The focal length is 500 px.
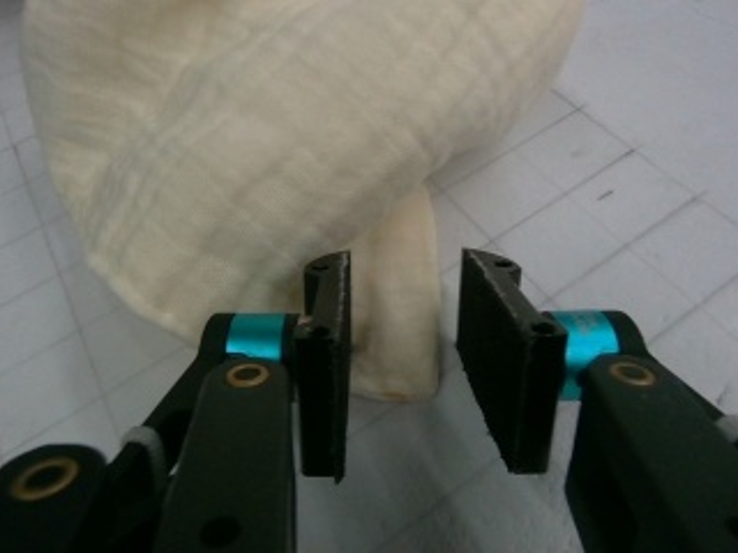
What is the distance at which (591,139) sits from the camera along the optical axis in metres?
0.135

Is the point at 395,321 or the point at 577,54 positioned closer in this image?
the point at 395,321

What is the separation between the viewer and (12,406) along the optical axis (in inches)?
4.31

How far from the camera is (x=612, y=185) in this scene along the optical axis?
0.127 meters

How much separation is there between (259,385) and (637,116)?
128mm

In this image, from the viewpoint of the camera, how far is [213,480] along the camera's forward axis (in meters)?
0.051

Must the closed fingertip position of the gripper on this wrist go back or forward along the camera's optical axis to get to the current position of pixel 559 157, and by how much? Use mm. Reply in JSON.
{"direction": "forward", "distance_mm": 20}

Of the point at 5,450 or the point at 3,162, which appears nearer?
the point at 5,450

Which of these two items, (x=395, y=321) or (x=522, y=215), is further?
(x=522, y=215)

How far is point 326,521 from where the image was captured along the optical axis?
0.305 ft

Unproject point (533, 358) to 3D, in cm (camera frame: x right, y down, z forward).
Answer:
(2.2, 1.1, 6.9)

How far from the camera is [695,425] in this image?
58 millimetres

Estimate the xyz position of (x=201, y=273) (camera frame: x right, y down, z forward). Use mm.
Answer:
(-33, -1, 98)

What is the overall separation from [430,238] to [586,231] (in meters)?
0.039

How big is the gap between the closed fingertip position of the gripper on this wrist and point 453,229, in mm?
26

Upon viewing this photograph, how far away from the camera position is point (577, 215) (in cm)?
12.3

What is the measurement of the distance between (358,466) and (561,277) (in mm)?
61

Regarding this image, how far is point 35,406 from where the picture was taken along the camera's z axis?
109mm

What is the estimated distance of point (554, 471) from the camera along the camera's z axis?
9.5 cm

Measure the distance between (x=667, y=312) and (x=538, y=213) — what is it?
0.118ft

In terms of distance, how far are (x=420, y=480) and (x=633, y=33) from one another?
14.7 cm

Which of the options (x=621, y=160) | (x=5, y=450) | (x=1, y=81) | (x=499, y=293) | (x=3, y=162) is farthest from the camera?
(x=1, y=81)

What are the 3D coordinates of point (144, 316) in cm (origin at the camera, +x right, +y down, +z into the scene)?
(-5.2, 0.9, 11.4)

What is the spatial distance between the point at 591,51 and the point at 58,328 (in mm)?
167

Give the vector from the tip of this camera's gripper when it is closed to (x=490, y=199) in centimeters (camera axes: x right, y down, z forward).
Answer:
(2.5, -2.6, 1.5)

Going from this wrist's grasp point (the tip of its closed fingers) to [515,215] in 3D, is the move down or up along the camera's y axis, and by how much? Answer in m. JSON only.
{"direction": "up", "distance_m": 0.022}

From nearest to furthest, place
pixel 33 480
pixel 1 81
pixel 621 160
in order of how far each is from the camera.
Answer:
pixel 33 480
pixel 621 160
pixel 1 81
